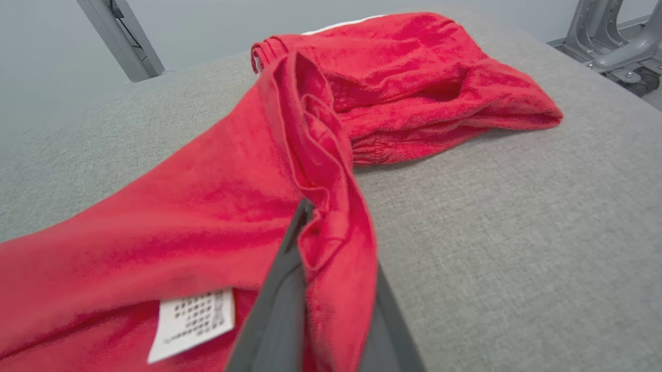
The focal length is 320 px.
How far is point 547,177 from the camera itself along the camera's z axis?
17.4 cm

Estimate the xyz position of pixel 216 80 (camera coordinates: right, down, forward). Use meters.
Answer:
(-0.111, -0.103, 0.305)

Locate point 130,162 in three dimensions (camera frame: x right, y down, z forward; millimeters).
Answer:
(-147, -17, 228)

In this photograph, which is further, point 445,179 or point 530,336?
point 445,179

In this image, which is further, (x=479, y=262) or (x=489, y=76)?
(x=489, y=76)

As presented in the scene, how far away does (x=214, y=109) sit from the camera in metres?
0.26

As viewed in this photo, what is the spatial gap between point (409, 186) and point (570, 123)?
4.68 inches

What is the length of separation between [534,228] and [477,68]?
0.304 ft

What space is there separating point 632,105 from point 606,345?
0.18m

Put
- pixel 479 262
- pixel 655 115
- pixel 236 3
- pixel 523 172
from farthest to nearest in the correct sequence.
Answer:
pixel 236 3 > pixel 655 115 > pixel 523 172 > pixel 479 262

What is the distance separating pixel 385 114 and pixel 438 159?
1.73 inches

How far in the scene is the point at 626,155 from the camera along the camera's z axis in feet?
0.59

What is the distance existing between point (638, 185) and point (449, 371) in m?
0.15

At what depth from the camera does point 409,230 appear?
16.1 cm

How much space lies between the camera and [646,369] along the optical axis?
111 millimetres

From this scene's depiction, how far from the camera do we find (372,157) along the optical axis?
0.18m

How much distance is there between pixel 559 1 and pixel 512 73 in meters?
0.74

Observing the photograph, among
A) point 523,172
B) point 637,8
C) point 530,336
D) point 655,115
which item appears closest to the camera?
point 530,336

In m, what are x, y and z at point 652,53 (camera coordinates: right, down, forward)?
(0.703, -0.290, 0.663)

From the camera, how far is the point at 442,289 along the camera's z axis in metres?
0.14

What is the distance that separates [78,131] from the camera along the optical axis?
0.916ft

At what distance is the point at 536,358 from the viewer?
119 mm

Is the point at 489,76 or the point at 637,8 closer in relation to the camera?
the point at 489,76
